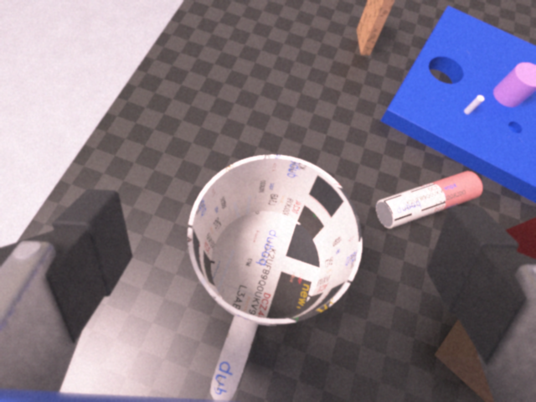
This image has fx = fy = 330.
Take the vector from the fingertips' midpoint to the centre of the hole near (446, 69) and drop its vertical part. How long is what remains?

209 millimetres.

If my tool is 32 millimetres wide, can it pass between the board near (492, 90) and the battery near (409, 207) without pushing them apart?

No.

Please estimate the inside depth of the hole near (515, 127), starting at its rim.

5 millimetres.

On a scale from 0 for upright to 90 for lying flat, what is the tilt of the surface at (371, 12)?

0°.

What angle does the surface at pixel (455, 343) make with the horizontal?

90°.

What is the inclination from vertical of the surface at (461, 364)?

0°.

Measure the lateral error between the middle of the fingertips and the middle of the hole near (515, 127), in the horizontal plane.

208 millimetres.

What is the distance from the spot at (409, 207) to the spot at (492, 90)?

127 millimetres.

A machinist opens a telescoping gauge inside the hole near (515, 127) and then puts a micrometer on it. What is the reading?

10 millimetres.

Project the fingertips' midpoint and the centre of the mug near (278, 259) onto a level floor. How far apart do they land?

12 millimetres.

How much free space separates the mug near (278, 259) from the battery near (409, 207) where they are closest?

45 millimetres.

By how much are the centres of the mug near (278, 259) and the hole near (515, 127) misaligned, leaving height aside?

199 millimetres.

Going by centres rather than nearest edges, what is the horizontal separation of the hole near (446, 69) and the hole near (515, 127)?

63 millimetres.

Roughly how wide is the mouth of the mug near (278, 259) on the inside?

68 millimetres.

